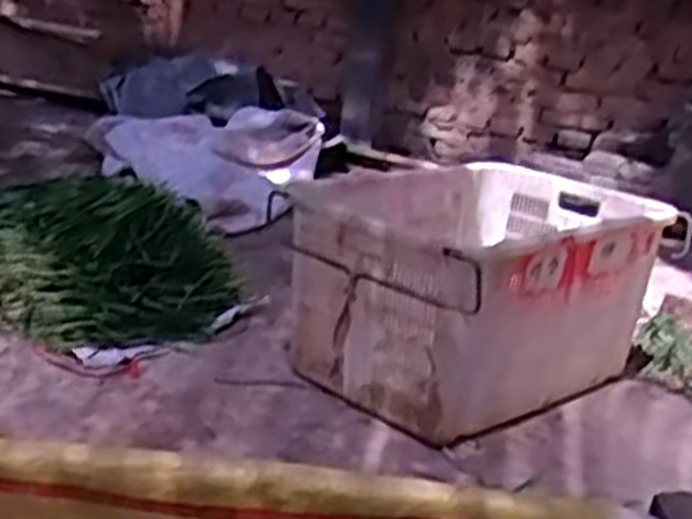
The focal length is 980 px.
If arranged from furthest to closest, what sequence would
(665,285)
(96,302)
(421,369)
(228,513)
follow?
(665,285)
(96,302)
(421,369)
(228,513)

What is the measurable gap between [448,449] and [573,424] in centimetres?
23.8

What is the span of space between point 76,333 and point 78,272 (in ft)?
0.473

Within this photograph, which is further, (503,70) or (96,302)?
(503,70)

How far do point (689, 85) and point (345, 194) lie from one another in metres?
1.070

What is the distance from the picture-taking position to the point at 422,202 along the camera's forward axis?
1829 mm

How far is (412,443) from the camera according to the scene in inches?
63.68

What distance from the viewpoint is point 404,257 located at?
4.914 ft

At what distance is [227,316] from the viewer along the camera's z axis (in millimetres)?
1988

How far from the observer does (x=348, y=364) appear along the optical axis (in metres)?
1.698

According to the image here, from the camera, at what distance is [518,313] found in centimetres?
156.3

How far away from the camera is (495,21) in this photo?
270.2 centimetres

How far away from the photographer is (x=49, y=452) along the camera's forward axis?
0.788 m

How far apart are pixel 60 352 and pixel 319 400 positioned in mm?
500

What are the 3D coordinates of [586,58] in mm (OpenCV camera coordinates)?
(613, -511, 2526)

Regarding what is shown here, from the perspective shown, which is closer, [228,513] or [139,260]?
[228,513]

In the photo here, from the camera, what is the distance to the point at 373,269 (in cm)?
155.7

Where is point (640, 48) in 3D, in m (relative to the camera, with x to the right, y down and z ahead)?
(0.705, -0.506, 2.379)

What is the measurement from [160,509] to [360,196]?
95.9 cm

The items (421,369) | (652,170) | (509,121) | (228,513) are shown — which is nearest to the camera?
(228,513)

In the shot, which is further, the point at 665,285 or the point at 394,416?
the point at 665,285

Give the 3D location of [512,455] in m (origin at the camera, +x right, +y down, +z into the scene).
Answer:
(0.275, 0.325, 1.637)

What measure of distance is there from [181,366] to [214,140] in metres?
1.166
